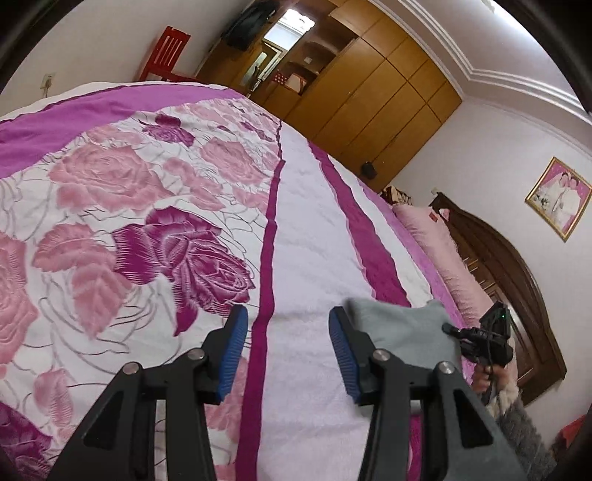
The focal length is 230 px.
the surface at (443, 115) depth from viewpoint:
85.4 inches
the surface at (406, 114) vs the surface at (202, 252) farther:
the surface at (406, 114)
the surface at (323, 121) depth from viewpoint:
93.9 inches
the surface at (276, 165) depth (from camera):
18.7 inches
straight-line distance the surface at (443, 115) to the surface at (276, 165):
129.3 inches
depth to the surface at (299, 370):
6.6 inches
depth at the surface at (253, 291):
8.2 inches
